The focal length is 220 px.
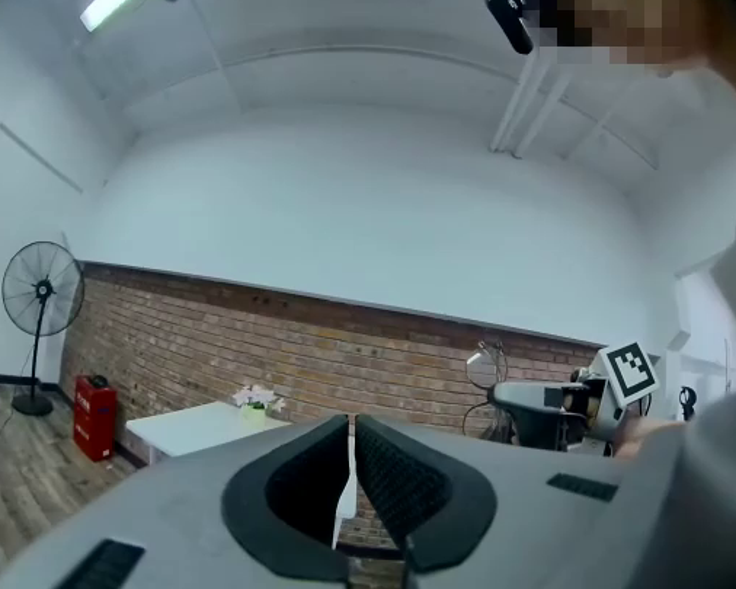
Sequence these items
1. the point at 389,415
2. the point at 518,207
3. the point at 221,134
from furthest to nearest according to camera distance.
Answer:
the point at 221,134, the point at 518,207, the point at 389,415

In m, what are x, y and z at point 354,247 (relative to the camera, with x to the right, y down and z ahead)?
(-0.069, -0.239, 1.113)

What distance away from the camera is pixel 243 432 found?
71.0cm

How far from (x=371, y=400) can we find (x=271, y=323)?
2.205 ft

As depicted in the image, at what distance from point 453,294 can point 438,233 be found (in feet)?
1.132

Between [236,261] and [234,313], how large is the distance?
0.304 meters

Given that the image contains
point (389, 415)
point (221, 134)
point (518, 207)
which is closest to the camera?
point (389, 415)

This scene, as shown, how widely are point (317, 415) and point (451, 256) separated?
3.500ft

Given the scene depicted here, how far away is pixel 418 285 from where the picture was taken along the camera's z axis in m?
1.071

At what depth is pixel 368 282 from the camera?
1063 millimetres

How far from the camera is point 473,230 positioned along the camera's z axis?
1.184 metres

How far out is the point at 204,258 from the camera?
107.0 cm

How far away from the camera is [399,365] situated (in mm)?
1082

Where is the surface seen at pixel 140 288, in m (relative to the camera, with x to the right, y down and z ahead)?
(-1.666, -0.074, 1.138)

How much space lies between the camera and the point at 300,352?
42.50 inches

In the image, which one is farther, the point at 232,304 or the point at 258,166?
the point at 258,166

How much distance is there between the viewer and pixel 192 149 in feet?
4.453

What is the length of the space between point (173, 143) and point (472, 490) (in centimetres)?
274.3

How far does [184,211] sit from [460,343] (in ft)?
6.344

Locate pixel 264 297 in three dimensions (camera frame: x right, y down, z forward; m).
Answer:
(-0.587, 0.012, 1.159)

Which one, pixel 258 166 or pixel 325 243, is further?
pixel 258 166

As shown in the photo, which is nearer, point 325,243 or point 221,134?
point 325,243

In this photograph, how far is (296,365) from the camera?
3.473ft
